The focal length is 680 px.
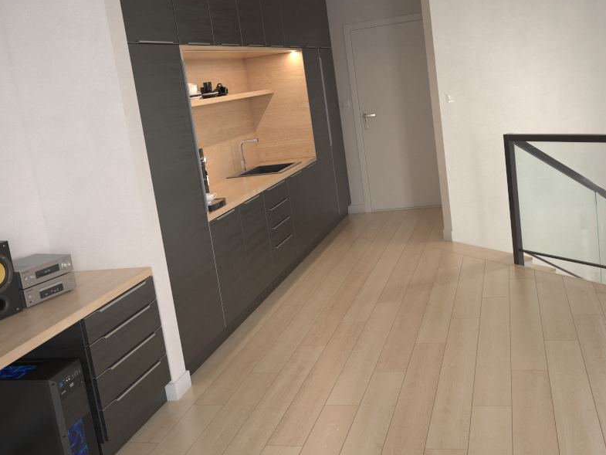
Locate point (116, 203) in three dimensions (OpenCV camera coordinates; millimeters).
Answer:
(-968, -125, 3566)

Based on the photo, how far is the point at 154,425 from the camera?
11.5ft

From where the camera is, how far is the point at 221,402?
3635mm

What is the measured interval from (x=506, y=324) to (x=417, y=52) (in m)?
4.09

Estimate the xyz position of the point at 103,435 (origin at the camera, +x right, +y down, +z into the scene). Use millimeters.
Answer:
(-902, 936, 3144)

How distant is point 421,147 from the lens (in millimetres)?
7606

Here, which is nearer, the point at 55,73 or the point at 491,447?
the point at 491,447

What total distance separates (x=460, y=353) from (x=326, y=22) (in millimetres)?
4724

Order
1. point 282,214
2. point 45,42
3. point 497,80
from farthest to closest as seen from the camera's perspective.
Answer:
1. point 497,80
2. point 282,214
3. point 45,42

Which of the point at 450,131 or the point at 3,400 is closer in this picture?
the point at 3,400

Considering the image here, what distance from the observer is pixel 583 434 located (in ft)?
9.39

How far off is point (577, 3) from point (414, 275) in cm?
336

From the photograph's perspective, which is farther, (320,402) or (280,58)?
(280,58)

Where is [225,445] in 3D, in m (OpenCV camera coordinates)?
(-0.35, 1.00, 3.20)

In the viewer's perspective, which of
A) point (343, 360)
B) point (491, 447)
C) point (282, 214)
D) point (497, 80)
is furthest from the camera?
point (497, 80)

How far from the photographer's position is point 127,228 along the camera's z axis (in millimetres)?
3581

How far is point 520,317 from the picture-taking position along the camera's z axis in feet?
13.8

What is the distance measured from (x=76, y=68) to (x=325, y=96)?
4.00m

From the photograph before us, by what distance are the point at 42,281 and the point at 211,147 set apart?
2788mm

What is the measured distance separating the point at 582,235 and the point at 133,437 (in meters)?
3.16

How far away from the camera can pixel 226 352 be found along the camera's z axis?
431 cm

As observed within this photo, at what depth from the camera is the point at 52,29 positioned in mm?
3428

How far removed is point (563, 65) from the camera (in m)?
6.55
